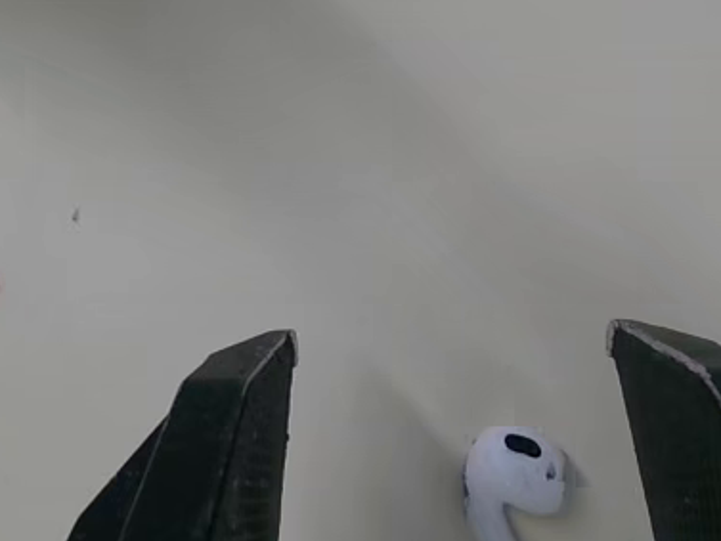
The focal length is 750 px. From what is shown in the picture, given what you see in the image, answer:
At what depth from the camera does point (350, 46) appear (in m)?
0.16

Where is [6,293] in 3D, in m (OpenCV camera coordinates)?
(-0.070, 0.005, 0.151)

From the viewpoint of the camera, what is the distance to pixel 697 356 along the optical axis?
0.08 meters

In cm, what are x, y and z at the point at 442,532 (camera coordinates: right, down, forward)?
(1.4, 4.3, 12.1)

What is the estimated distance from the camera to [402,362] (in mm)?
132

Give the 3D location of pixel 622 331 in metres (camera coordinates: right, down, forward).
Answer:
(0.034, 0.008, 0.095)

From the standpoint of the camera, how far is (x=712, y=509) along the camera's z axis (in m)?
0.07

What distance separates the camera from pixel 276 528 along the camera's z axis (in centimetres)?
8.5

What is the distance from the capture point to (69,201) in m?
0.16

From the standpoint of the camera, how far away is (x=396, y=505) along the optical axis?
12.3 centimetres

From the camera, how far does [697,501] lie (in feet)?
0.24

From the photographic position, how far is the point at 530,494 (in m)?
0.12

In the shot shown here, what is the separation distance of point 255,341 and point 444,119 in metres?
0.08
